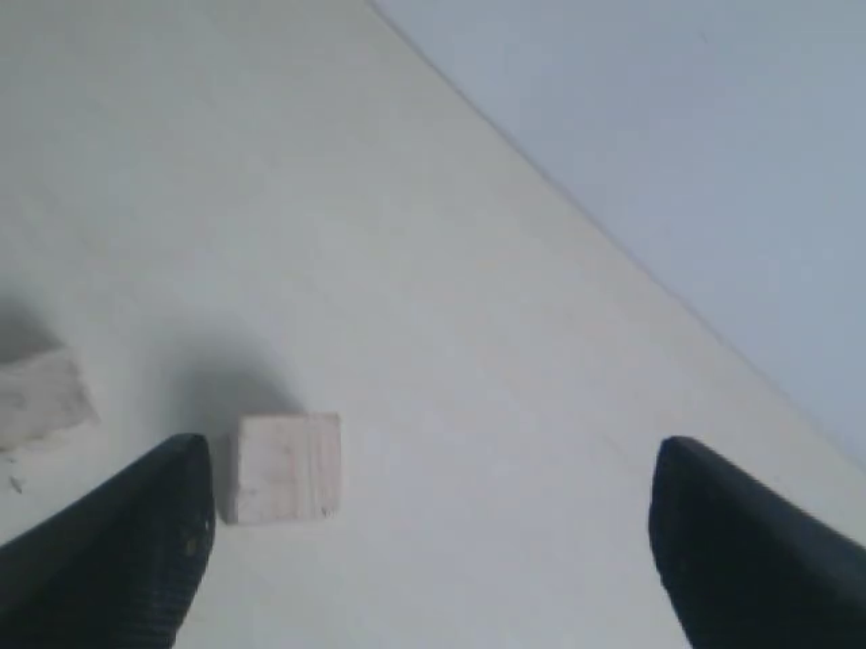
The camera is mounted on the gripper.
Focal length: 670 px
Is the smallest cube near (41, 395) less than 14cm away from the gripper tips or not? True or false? false
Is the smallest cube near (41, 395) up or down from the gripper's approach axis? down
